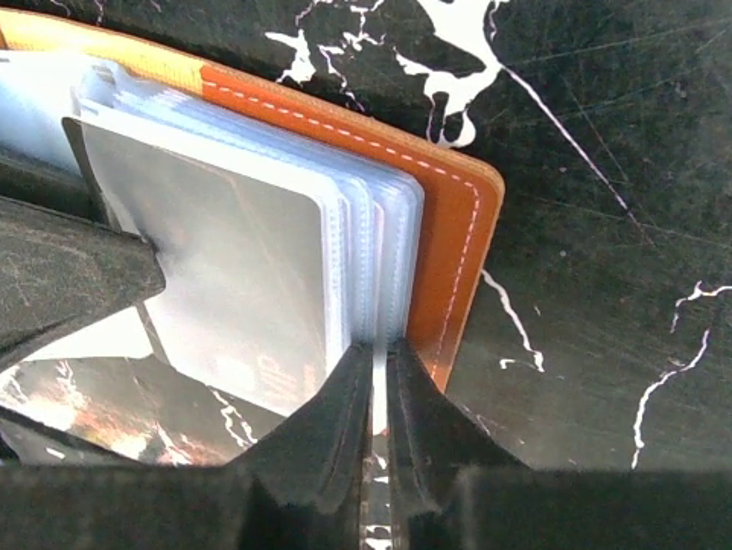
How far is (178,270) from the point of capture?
0.499 feet

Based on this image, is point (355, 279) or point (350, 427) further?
point (355, 279)

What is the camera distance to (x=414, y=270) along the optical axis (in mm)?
127

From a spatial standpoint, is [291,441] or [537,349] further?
[537,349]

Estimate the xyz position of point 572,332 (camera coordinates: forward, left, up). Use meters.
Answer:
(0.135, -0.043, -0.012)

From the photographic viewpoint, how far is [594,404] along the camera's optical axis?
149mm

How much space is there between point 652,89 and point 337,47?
5.0 centimetres

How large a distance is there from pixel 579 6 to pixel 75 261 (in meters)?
0.104

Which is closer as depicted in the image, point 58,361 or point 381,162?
point 381,162

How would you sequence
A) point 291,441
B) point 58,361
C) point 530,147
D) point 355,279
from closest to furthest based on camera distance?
point 291,441 < point 530,147 < point 355,279 < point 58,361

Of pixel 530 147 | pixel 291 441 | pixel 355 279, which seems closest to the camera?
pixel 291 441

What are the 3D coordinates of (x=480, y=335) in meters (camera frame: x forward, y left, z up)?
(0.147, -0.026, -0.014)

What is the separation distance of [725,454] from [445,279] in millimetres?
77

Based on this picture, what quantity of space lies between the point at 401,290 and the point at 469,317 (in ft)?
0.074

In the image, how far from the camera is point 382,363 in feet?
0.452

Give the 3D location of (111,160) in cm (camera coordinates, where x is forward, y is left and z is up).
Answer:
(13.2, 5.0, 2.3)

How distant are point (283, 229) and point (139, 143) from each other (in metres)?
0.032

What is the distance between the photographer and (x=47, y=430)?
0.331 m

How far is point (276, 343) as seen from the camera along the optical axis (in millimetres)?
159

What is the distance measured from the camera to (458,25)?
0.097 meters

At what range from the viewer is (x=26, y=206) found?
12.8cm

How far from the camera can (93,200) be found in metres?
0.144

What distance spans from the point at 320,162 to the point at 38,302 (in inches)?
2.67
